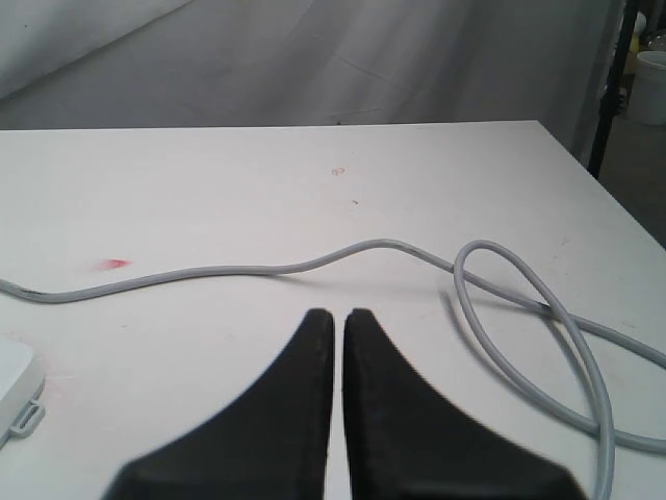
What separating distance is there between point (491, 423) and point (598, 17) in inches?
34.65

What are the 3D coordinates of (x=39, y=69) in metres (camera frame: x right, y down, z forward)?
(-0.488, -0.264, 0.864)

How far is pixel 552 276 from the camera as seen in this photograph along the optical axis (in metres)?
0.413

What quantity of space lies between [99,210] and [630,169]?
2.182 m

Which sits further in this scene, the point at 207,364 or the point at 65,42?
the point at 65,42

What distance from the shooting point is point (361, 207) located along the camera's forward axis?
1.636 ft

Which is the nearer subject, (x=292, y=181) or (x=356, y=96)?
(x=292, y=181)

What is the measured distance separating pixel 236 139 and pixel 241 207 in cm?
16.0

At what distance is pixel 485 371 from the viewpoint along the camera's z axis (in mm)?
335

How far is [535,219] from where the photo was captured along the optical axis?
482 mm

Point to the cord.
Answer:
(261, 270)

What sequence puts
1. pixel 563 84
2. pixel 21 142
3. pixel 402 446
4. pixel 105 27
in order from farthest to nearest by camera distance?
pixel 563 84 → pixel 105 27 → pixel 21 142 → pixel 402 446

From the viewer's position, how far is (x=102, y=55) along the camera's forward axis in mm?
871

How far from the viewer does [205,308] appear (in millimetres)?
382

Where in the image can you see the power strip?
(14, 381)

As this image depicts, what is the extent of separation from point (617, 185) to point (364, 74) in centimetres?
150.1

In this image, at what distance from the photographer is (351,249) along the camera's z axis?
43.3 cm

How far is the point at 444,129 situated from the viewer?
653 millimetres

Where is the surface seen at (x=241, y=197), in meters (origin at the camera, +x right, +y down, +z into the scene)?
(-0.090, -0.030, 0.515)
